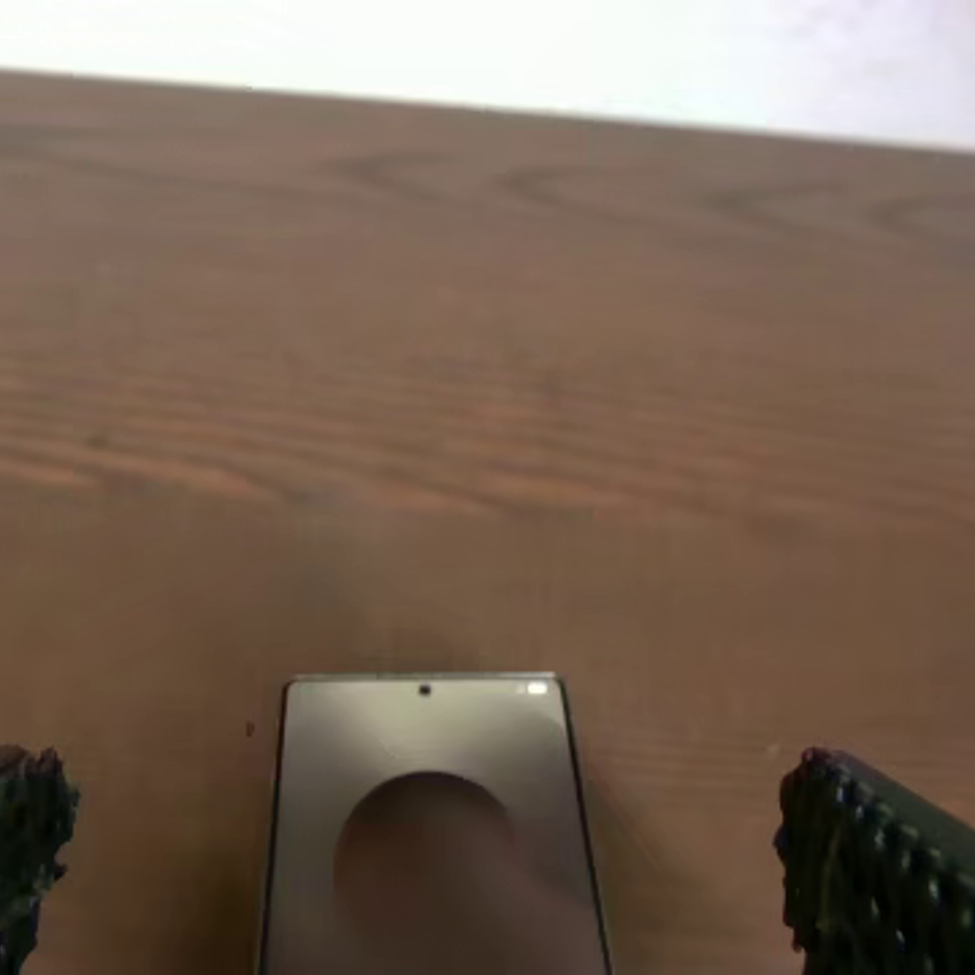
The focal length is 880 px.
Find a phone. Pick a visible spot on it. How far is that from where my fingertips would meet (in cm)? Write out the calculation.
Where the fingertips would meet: at (418, 800), depth ≈ 9.5 cm
Phone: at (429, 878), depth ≈ 20.3 cm
Ahead = object depth - fingertip depth = 20.3 - 9.5 = 10.8 cm
Right of the fingertips ≈ 0.1 cm
Down from the fingertips ≈ 5.6 cm
Straight-line distance = √(ahead² + right² + down²) = √(10.8² + 0.1² + 5.6²) = 12.2 cm
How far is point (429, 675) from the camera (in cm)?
23.6
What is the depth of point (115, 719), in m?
0.232
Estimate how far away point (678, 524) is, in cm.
29.8
